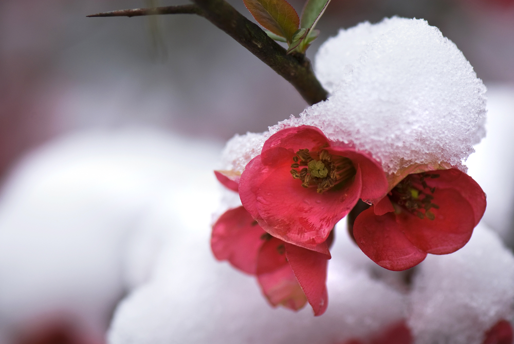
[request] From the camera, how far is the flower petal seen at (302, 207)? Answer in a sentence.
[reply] By my estimate, the flower petal seen at (302, 207) is 12.8 centimetres from the camera.
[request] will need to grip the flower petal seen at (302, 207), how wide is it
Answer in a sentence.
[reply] The width across the flower petal seen at (302, 207) works out to 2.8 centimetres.
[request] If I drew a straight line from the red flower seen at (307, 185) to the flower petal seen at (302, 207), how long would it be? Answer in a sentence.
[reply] The actual distance between the red flower seen at (307, 185) and the flower petal seen at (302, 207) is close to 0.6 centimetres.
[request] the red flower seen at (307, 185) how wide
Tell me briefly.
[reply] The red flower seen at (307, 185) measures 3.7 centimetres across.
